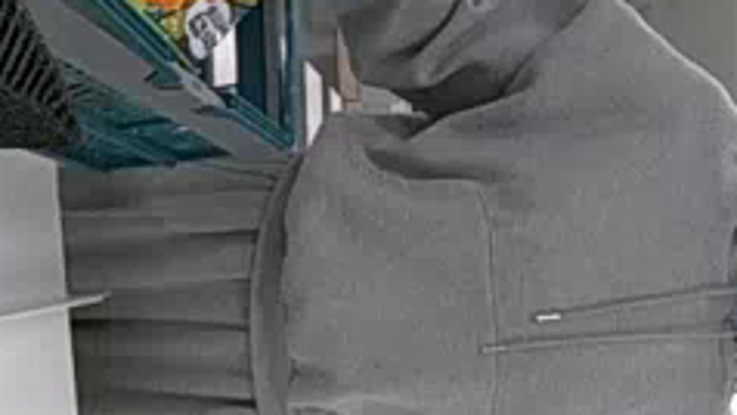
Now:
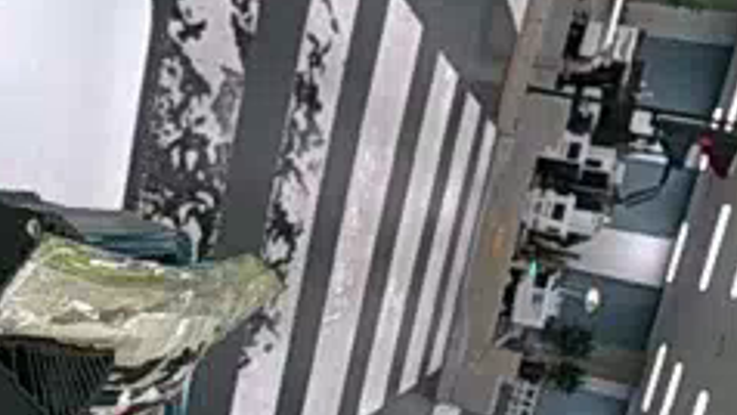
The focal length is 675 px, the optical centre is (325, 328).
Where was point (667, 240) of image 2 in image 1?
hidden
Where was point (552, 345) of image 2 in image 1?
hidden
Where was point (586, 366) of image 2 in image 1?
hidden
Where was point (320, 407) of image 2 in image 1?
hidden
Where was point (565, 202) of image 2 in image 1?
hidden
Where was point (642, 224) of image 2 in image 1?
hidden
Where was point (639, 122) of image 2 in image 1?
hidden
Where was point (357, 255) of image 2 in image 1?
hidden
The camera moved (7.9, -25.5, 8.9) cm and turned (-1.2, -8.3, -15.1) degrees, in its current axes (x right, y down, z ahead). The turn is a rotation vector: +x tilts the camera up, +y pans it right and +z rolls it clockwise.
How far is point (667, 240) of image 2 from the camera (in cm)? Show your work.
Same point in image 1: hidden, so can't triangulate
Depth by eye ≈ 1239.8 cm
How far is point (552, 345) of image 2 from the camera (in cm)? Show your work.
Same point in image 1: hidden, so can't triangulate
Depth by eye ≈ 1295.0 cm
